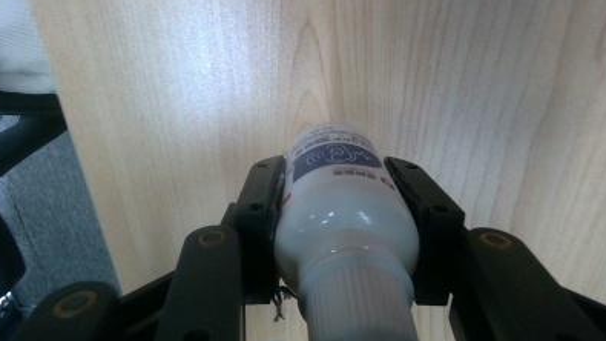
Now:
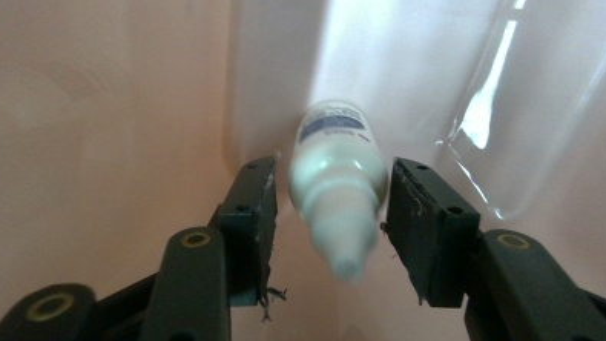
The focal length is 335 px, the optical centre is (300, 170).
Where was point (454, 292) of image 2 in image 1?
on the gripper
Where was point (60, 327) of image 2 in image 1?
on the gripper
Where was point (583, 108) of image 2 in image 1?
out of view
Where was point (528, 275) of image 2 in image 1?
on the gripper
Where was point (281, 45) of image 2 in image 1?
out of view
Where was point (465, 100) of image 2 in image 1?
out of view
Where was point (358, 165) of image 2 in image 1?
moved
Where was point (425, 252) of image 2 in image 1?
on the gripper
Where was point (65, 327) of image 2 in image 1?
on the gripper
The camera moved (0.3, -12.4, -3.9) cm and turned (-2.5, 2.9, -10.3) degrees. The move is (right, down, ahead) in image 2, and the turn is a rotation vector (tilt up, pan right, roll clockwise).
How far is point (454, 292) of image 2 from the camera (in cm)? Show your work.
Match in image 1: it moves with the camera, so can't triangulate
Estimated depth ≈ 7.6 cm
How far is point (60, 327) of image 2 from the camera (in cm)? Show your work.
Match in image 1: it moves with the camera, so can't triangulate
Estimated depth ≈ 5.2 cm
